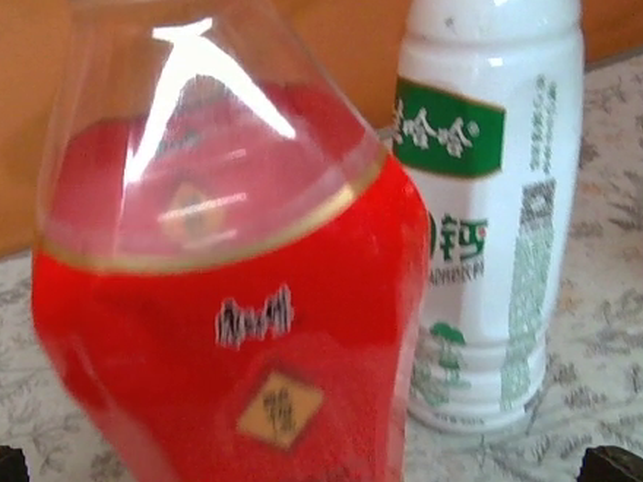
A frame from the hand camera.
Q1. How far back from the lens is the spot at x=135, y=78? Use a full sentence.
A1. The depth of the spot at x=135, y=78 is 6.9cm.

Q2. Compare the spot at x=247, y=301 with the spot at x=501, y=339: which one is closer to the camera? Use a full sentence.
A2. Of the spot at x=247, y=301 and the spot at x=501, y=339, the shallower in depth is the spot at x=247, y=301.

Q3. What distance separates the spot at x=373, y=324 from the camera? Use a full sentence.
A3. Relative to the camera, the spot at x=373, y=324 sits at a depth of 8.1cm.

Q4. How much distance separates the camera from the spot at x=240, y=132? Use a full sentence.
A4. The distance between the lens and the spot at x=240, y=132 is 7.2cm.

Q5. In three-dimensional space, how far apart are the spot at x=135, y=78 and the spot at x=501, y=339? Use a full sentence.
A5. The direct distance between the spot at x=135, y=78 and the spot at x=501, y=339 works out to 16.9cm.

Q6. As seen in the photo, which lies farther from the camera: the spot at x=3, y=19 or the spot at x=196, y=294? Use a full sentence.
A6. When the spot at x=3, y=19 and the spot at x=196, y=294 are compared by camera distance, the farther is the spot at x=3, y=19.

